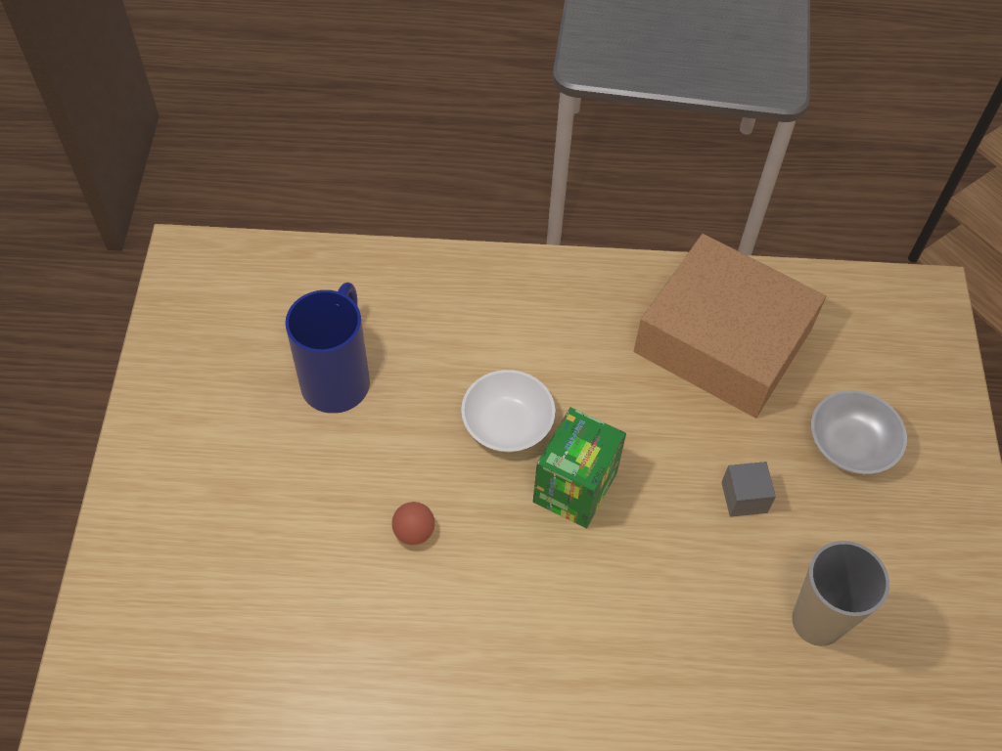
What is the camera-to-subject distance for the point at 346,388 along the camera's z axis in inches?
44.92

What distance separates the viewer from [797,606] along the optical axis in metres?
1.044

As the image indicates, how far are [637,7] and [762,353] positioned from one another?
3.807 feet

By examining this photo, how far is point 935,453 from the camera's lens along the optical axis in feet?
3.818

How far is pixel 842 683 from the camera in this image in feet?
3.416

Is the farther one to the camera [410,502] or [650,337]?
[650,337]

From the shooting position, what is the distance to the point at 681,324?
1.162m

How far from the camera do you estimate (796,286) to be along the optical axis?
1.190 metres

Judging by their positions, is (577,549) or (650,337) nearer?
(577,549)

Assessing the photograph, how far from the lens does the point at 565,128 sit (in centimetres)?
210.6

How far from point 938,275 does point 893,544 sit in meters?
0.332

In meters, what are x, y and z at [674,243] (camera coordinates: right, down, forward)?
(0.355, -0.269, 2.419)

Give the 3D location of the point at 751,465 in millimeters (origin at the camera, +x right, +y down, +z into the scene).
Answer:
(235, 85, 1110)

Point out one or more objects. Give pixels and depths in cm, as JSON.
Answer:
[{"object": "mug", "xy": [334, 368], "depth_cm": 110.2}]

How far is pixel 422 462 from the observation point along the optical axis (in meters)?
1.146

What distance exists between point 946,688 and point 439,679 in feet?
1.463

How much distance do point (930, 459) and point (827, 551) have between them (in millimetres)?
226

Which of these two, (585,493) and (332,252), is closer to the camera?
(585,493)
